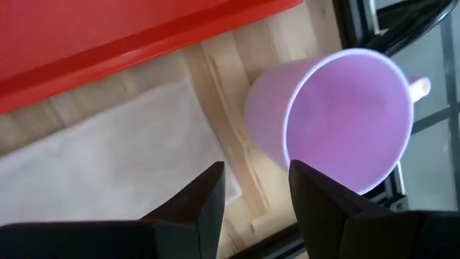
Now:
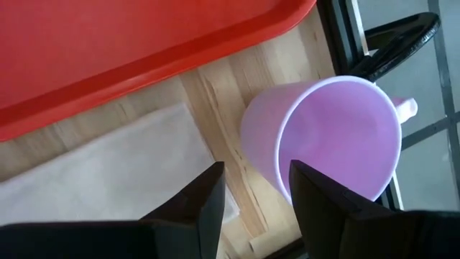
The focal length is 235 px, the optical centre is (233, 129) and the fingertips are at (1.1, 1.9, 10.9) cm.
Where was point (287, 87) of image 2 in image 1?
[293, 63]
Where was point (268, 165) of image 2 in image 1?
[273, 145]
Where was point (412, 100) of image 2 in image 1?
[425, 79]
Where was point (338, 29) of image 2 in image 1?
[349, 3]
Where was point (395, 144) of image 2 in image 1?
[406, 125]
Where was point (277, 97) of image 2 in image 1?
[283, 74]
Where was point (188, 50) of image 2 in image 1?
[191, 22]
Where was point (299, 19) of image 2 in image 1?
out of view
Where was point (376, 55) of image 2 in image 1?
[387, 33]
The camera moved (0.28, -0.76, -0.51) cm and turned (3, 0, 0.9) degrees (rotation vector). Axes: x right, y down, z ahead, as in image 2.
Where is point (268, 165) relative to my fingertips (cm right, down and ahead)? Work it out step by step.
Same point in image 1: (273, 145)
Lens distortion: small
With the camera's turn undone = (273, 145) rotated by (-3, 0, -0.9) degrees = (274, 157)
Parallax in y = 157 - 165 = -8 px, too small to triangulate
Estimated depth ~ 13.8 cm
Right of the camera = (x - centre x) * depth / focal length = (268 - 233) * 13.8 / 235 = 2.1 cm
Down from the camera = (y - centre y) * depth / focal length = (165 - 129) * 13.8 / 235 = 2.1 cm
From the fingertips = (right, down, depth) - fingertips = (2.1, 2.1, 13.8) - (1.1, 1.9, 10.9) = (1.0, 0.2, 2.9) cm
Between the fingers? no
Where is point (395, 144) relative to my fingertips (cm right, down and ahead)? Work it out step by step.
Same point in image 1: (406, 125)
Lens distortion: small
With the camera's turn undone = (406, 125) rotated by (-3, 0, -0.9) degrees = (406, 135)
Parallax in x = 406 - 395 = 11 px
Pixels from centre = 406 - 233 = 173 px
Depth = (focal length * move right - pixels from centre * move ahead) / parallax = (235 * 0.28 - 173 * (-0.51)) / 11 = (65.8 - (-88.23)) / 11 = 154.03 / 11 = 14.0 cm
Right of the camera = (x - centre x) * depth / focal length = (395 - 233) * 14.0 / 235 = 9.7 cm
Down from the camera = (y - centre y) * depth / focal length = (144 - 129) * 14.0 / 235 = 0.9 cm
From the fingertips = (right, down, depth) - fingertips = (9.7, 0.9, 14.0) - (1.1, 1.9, 10.9) = (8.6, -1.0, 3.1) cm
Between the fingers? no
